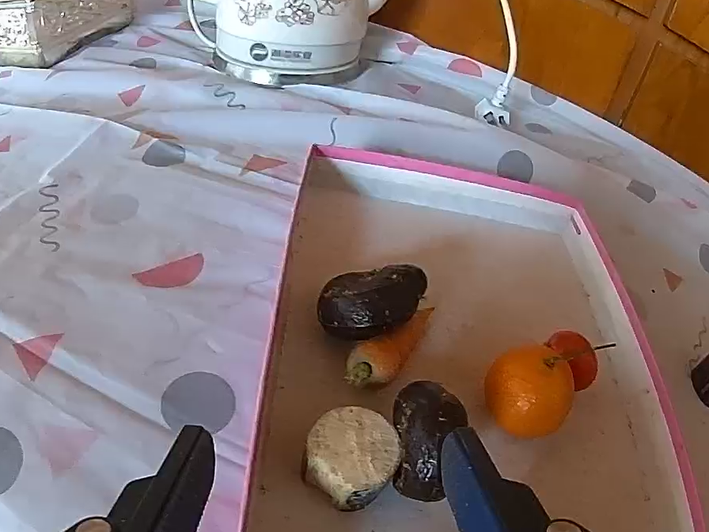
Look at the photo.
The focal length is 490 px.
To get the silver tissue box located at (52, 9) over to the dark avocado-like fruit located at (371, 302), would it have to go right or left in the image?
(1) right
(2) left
(1)
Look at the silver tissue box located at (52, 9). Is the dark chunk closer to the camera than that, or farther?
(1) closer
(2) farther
(1)
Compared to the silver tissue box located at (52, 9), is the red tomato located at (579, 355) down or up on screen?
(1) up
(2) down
(2)
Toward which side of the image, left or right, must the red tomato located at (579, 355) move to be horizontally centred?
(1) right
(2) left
(2)
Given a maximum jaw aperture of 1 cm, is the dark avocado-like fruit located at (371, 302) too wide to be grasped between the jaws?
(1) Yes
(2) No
(1)
